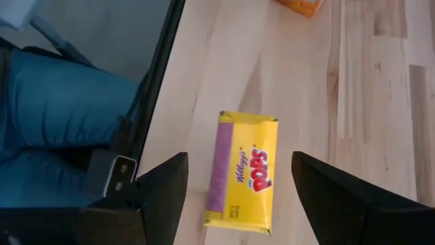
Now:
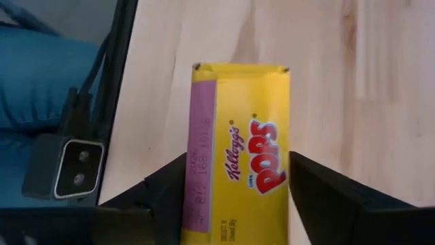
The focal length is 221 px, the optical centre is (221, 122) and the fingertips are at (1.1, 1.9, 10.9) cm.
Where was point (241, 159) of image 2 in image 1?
[245, 170]
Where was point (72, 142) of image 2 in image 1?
[119, 157]
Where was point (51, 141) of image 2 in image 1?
[105, 155]
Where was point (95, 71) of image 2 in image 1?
[135, 103]
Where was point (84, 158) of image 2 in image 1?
[124, 170]
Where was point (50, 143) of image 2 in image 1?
[105, 157]
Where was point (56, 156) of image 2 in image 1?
[107, 166]
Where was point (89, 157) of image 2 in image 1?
[127, 170]
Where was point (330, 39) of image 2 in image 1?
[318, 91]
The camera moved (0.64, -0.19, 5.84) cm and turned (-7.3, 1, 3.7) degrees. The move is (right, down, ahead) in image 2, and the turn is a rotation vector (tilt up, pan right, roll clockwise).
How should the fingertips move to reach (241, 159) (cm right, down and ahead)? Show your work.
Same point in image 1: (245, 170)
Lens distortion: small, but there's too little parallax to triangulate reliably
Depth by eye ≈ 7.8 cm
Right of the camera = (x - centre x) · depth / focal length = (241 - 221) · 7.8 / 221 = 0.7 cm
Down from the camera = (y - centre y) · depth / focal length = (159 - 122) · 7.8 / 221 = 1.3 cm
From the fingertips = (right, down, depth) - fingertips = (0.7, 1.3, 7.8) - (1.1, 1.9, 10.9) = (-0.4, -0.6, -3.1) cm
Between the fingers? maybe
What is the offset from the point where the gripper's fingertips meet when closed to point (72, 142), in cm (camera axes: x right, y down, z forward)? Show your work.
Same point in image 1: (119, 157)
Lens distortion: small
With the camera's turn undone = (119, 157) rotated by (7.3, -1, -3.7) degrees = (117, 135)
Disparity in x = 117 - 72 = 45 px
Pixels from centre = 117 - 221 = -104 px
Depth = (focal length · move right - pixels from centre · move ahead) / disparity = (221 · 0.64 - (-104) · 5.84) / 45 = (141.44 - (-607.36)) / 45 = 748.8 / 45 = 16.6 cm
Right of the camera ≈ -11.4 cm
Down from the camera ≈ 1.5 cm
From the fingertips = (right, down, depth) - fingertips = (-11.4, 1.5, 16.6) - (1.1, 1.9, 10.9) = (-12.5, -0.4, 5.7) cm
Between the fingers? no
